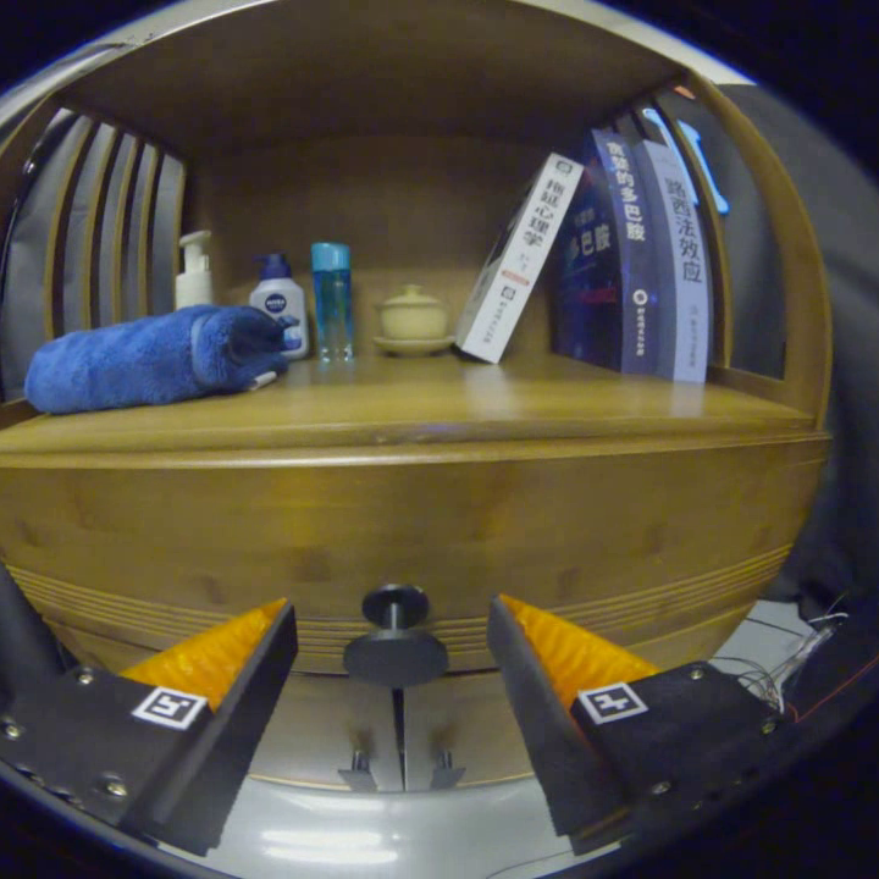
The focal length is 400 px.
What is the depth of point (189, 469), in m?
0.136
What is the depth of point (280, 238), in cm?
41.5
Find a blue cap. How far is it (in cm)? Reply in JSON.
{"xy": [275, 266], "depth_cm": 37.0}
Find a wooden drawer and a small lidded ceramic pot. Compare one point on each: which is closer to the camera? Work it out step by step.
Wooden drawer: at (388, 537), depth: about 14.5 cm
Small lidded ceramic pot: at (413, 320), depth: about 36.1 cm
Compare the depths: 14.5 < 36.1
Answer: wooden drawer
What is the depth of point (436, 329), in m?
0.371
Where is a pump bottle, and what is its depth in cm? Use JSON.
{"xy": [194, 270], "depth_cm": 35.3}
